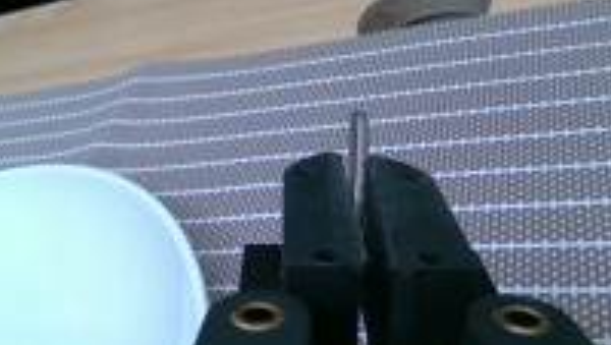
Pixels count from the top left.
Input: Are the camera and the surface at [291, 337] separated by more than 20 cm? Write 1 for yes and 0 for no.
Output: 0
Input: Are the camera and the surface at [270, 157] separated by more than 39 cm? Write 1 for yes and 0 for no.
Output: 0
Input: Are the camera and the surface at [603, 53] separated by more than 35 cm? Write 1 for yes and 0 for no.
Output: 0
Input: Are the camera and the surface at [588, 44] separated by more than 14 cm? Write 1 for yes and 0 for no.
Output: 1
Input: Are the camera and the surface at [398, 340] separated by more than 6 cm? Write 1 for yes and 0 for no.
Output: 1
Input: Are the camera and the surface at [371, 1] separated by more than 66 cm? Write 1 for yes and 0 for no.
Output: 0
